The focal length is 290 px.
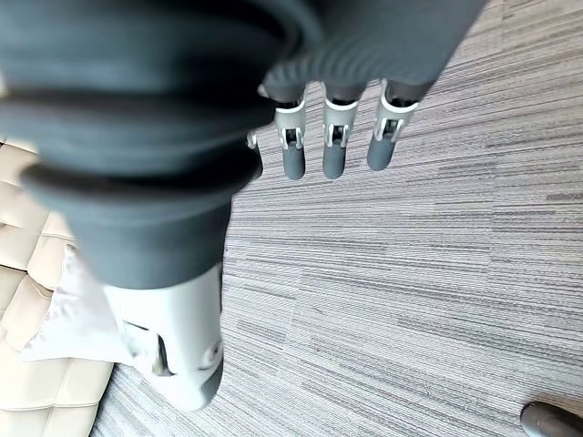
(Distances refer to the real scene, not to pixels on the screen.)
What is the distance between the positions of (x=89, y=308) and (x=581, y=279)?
1316 mm

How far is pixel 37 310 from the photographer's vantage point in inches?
41.55

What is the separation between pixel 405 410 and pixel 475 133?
0.63 m

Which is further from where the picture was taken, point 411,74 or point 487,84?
point 487,84

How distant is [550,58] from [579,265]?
18.16 inches

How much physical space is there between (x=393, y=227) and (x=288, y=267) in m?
0.33

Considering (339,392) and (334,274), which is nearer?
(339,392)

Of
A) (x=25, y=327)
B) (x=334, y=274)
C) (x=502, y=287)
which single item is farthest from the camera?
(x=25, y=327)

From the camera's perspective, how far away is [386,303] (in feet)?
2.21

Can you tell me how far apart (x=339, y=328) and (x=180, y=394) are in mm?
692

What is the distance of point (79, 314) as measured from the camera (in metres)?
1.00

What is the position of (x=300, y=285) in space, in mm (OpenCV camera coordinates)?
(66, 151, 840)

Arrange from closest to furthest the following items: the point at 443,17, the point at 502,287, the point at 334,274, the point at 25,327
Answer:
the point at 443,17, the point at 502,287, the point at 334,274, the point at 25,327

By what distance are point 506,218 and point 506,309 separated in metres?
0.18

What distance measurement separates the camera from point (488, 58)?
0.70 metres

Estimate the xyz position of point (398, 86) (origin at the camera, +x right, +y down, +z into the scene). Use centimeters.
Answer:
(3.9, -4.7, 9.2)

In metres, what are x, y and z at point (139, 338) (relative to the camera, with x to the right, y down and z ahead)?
(-0.035, 0.026, 0.073)

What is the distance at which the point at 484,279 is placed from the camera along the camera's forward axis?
575mm

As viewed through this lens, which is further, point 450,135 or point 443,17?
point 450,135

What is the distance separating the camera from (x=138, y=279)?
0.211ft

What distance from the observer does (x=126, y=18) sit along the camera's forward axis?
0.140ft

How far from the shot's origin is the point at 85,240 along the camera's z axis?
61 mm

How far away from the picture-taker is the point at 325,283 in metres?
0.79
